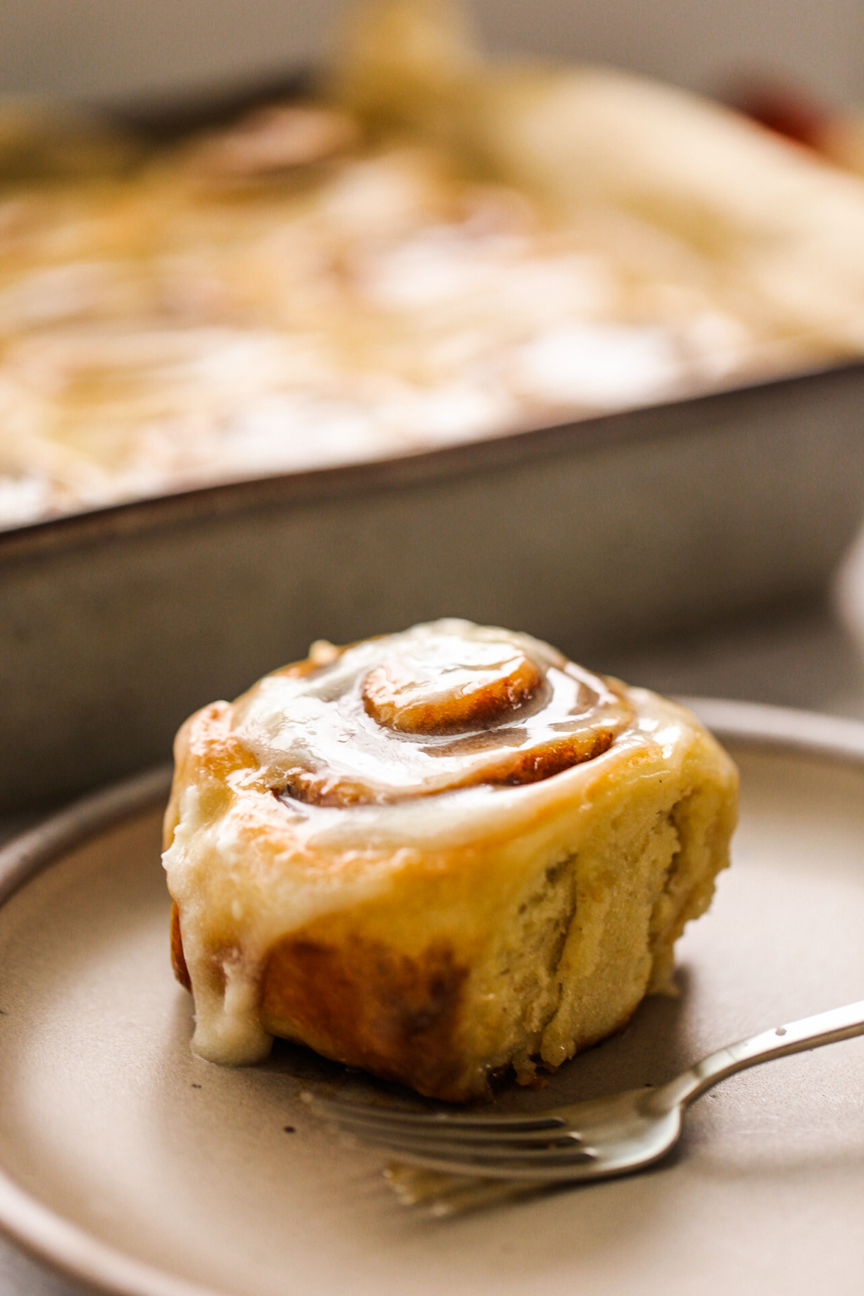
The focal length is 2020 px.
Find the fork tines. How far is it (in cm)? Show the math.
Location: (466, 1141)
Edges: (321, 1112), (594, 1156)
Apparent span = √((594 − 321)² + (1156 − 1112)²) = 277 px
True span ≈ 3.6 cm
Distance = focal length × true span / apparent span = 2020 × 3.6 / 277 = 26.3 cm
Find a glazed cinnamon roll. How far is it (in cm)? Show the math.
Location: (435, 854)
Edges: (175, 897), (735, 807)
Apparent span = √((735 − 175)² + (897 − 807)²) = 567 px
True span ≈ 7.9 cm
Distance = focal length × true span / apparent span = 2020 × 7.9 / 567 = 28.1 cm
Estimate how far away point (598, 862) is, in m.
0.284
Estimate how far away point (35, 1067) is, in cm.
28.0
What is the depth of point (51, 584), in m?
0.363
